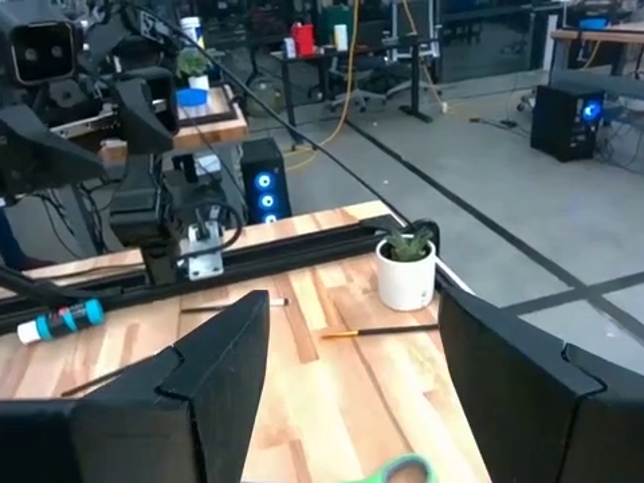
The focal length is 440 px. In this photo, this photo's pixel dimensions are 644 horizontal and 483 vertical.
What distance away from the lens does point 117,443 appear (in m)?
0.041

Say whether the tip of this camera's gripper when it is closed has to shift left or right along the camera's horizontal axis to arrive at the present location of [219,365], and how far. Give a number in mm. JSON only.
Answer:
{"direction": "left", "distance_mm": 27}

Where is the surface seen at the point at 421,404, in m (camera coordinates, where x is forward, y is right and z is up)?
(0.441, 0.101, -0.165)

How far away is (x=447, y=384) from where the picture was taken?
460mm

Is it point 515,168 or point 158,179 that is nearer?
point 158,179

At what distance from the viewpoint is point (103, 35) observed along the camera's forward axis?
0.515 m

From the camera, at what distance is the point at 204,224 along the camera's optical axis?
72.1cm

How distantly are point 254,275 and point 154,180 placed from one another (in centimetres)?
19.9

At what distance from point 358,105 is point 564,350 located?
5164mm

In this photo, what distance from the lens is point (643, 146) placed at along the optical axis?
10.002ft

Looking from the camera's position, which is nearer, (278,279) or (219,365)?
(219,365)

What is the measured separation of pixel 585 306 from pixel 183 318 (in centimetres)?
176.3

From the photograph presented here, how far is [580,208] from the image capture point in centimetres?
252.7

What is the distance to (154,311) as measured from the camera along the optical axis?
2.044 feet

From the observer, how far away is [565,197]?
2664 millimetres

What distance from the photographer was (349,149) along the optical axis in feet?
12.605

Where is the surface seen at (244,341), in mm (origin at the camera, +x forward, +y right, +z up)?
(81, -14, -19)

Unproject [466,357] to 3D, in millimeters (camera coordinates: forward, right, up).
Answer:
(92, 30, -24)

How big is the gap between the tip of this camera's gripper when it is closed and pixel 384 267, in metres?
0.451

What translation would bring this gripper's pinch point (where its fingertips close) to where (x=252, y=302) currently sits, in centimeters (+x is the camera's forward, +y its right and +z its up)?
(-1.3, -2.6, 0.4)

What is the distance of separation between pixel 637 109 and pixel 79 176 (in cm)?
382.1

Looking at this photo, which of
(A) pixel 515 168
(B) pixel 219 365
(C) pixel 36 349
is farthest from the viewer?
(A) pixel 515 168

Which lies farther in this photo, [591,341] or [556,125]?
[556,125]

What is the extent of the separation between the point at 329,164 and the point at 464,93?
95.40 inches

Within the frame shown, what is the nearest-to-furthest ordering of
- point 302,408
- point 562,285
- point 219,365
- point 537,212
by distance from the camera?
point 219,365, point 302,408, point 562,285, point 537,212

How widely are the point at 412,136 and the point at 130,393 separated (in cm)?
417.1

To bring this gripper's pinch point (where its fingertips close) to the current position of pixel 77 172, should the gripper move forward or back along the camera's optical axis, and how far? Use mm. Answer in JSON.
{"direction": "forward", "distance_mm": 177}
